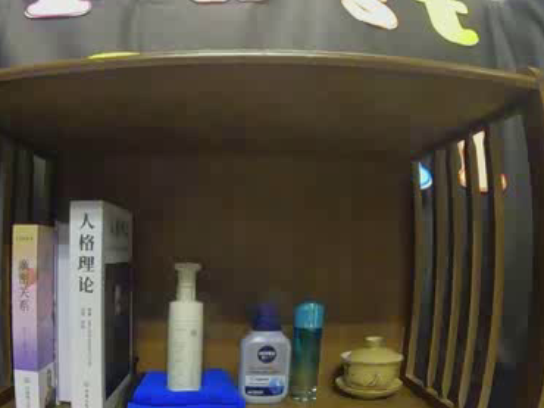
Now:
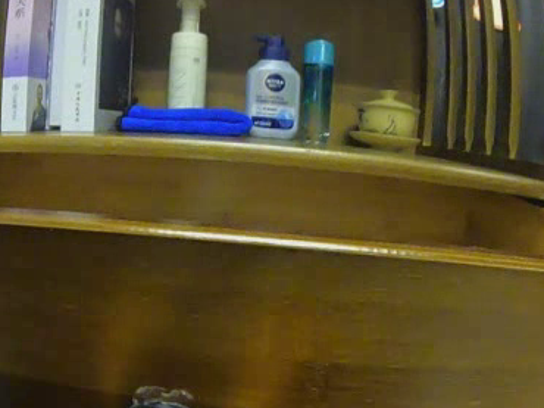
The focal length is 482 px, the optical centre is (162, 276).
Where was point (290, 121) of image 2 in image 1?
[280, 387]
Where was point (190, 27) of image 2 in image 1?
[186, 296]
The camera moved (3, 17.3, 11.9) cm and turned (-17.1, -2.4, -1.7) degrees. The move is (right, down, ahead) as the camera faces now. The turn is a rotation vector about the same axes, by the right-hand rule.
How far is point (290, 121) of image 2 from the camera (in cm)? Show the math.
Same point in image 1: (280, 387)
Lens distortion: too large to triangulate
Depth by eye ≈ 49.6 cm
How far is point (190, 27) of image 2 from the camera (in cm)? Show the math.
Same point in image 1: (186, 296)
Lens distortion: too large to triangulate
Depth by eye ≈ 49.7 cm
